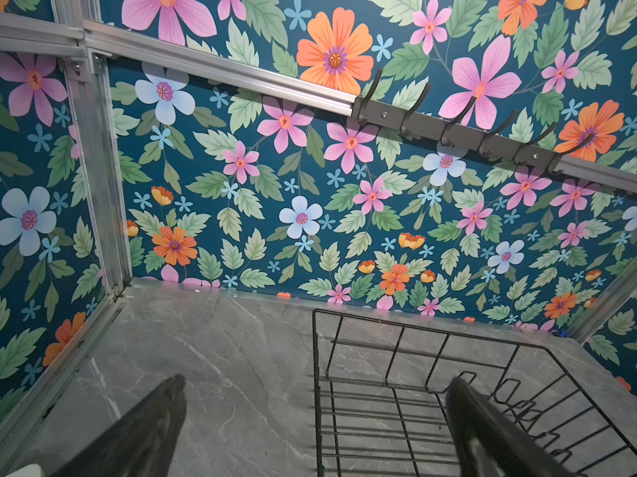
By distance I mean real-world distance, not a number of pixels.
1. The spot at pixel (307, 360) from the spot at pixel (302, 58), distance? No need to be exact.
The direct distance between the spot at pixel (307, 360) and the spot at pixel (302, 58) works out to 47 centimetres.
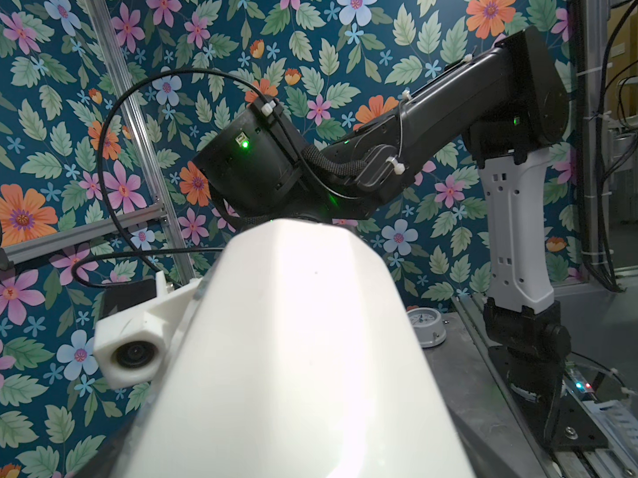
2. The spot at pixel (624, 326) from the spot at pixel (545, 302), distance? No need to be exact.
The direct distance between the spot at pixel (624, 326) and the spot at pixel (545, 302) works out to 30 centimetres.
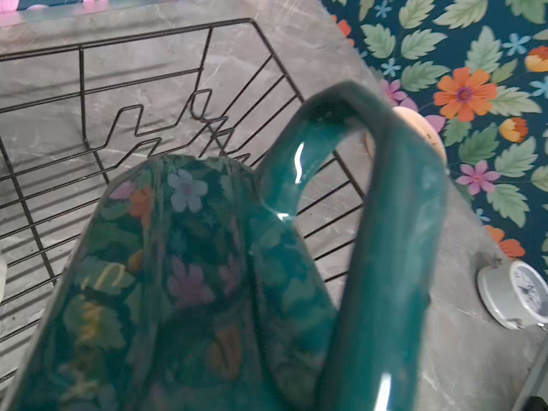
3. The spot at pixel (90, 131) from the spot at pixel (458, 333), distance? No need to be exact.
The direct distance between the spot at pixel (90, 131) and the spot at pixel (458, 333) works out to 55 centimetres.
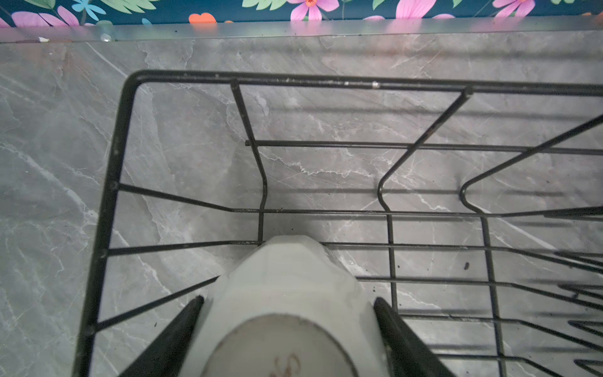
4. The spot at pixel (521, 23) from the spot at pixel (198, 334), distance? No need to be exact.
The direct distance between the spot at pixel (521, 23) and the spot at pixel (198, 334) works out to 44 centimetres.
